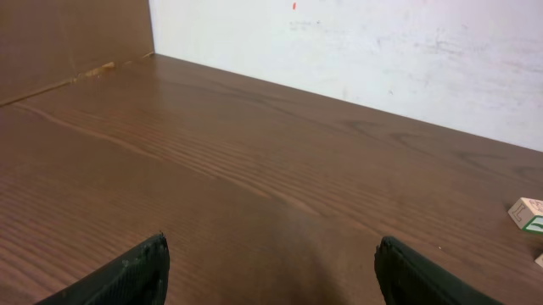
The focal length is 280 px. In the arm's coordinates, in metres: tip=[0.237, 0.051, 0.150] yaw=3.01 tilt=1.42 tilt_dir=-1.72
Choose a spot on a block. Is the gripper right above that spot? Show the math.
Block: pixel (527, 210)
Where the gripper would land: below the picture
Gap right in the picture ≈ 0.333 m
Gap up in the picture ≈ 0.176 m
Picture right, in the arm's axes = (cos(yaw), sin(yaw)) = (cos(3.01), sin(3.01)) = (-0.991, 0.131)
Picture up, in the arm's axes = (-sin(yaw), cos(yaw)) = (-0.131, -0.991)
Move = gap right · picture right + gap up · picture up = 0.333 · (-0.991, 0.131) + 0.176 · (-0.131, -0.991) = (-0.353, -0.131) m
Goal = tip + move = (0.237, 0.051) + (-0.353, -0.131) = (-0.116, -0.080) m
Distance to move = √((-0.353)² + (-0.131)²) = 0.377 m
Lined up (within 0.02 m)? 0.377 ≥ 0.02, so no
